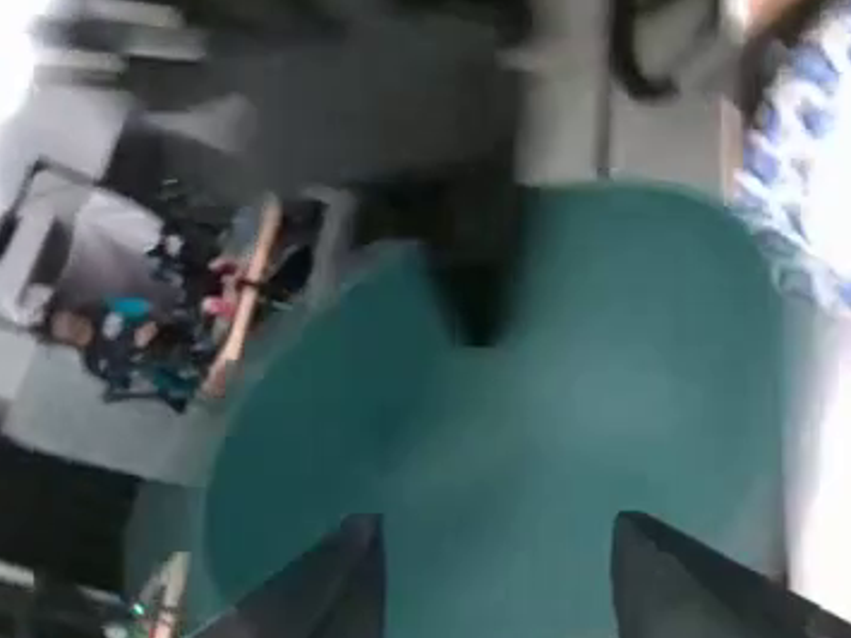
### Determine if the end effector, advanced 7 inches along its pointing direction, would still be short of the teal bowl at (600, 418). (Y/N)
N.

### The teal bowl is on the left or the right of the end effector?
It's right for the teal bowl.

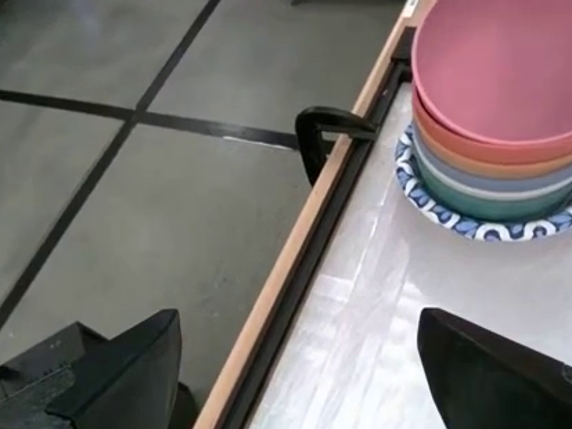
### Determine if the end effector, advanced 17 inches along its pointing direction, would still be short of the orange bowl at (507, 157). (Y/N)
N.

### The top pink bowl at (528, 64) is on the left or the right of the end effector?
It's right for the top pink bowl at (528, 64).

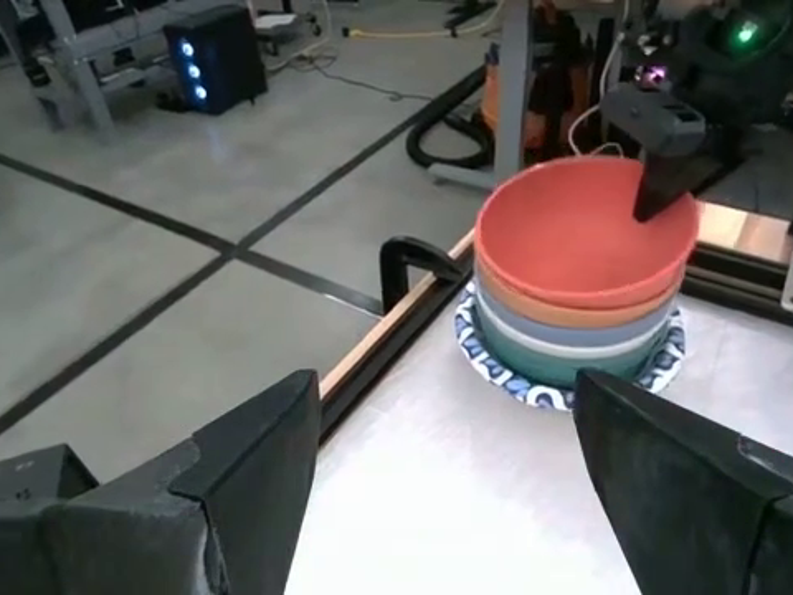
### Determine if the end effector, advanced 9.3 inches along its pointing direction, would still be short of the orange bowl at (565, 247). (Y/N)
Y.

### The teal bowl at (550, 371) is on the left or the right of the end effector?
It's right for the teal bowl at (550, 371).

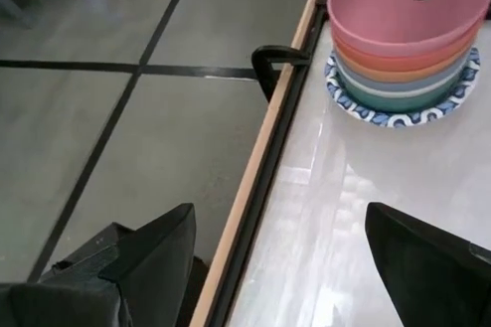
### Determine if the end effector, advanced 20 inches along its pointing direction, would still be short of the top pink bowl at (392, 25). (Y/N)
N.

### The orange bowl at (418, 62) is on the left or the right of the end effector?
It's right for the orange bowl at (418, 62).

